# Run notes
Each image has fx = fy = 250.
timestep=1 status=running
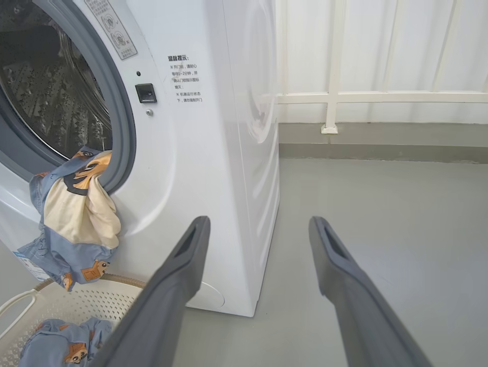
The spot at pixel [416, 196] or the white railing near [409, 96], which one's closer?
The spot at pixel [416, 196]
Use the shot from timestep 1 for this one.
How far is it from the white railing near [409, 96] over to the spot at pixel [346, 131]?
24.4 centimetres
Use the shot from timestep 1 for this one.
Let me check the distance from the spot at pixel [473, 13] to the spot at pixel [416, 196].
60.9 centimetres
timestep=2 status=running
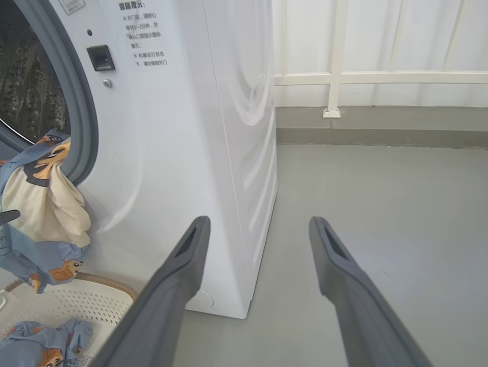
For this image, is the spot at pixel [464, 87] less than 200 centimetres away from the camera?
Yes
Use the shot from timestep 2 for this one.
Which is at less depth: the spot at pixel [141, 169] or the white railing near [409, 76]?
The spot at pixel [141, 169]
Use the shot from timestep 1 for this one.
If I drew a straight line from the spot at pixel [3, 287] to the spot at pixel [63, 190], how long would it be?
50.3 centimetres
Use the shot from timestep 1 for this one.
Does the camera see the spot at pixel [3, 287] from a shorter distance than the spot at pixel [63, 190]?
No
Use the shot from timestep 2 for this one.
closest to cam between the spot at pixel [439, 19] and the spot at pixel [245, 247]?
The spot at pixel [245, 247]
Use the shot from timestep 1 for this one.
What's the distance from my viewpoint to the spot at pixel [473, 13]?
72.0 centimetres
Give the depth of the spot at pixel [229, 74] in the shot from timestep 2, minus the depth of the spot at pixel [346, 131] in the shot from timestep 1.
-72.3 centimetres
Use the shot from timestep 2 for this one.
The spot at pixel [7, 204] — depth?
32.5 centimetres
